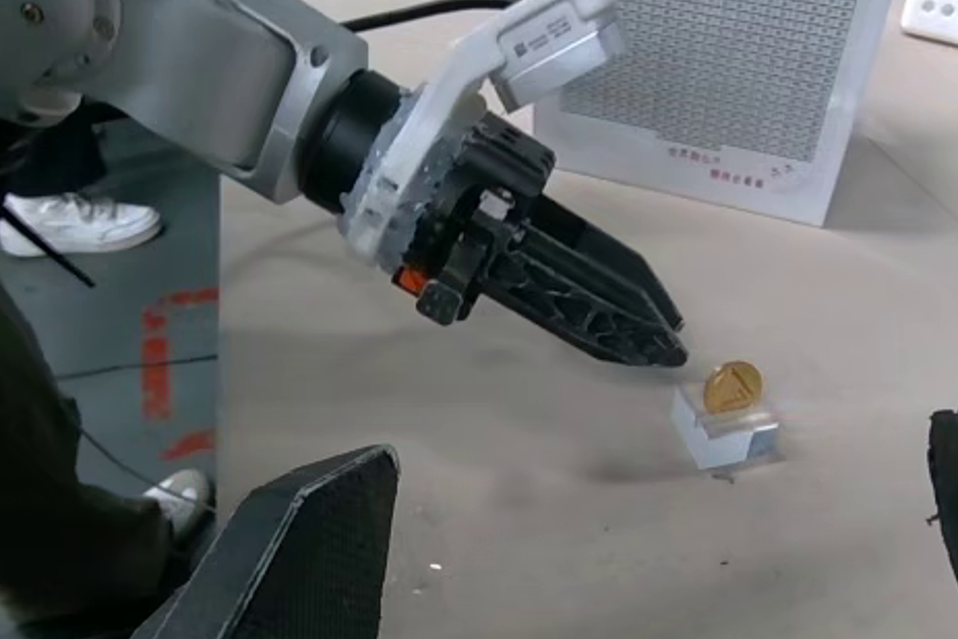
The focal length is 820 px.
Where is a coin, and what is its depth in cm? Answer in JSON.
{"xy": [737, 383], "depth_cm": 28.7}
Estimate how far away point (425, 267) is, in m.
0.258
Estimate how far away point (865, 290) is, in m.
0.387
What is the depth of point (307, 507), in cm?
7.7
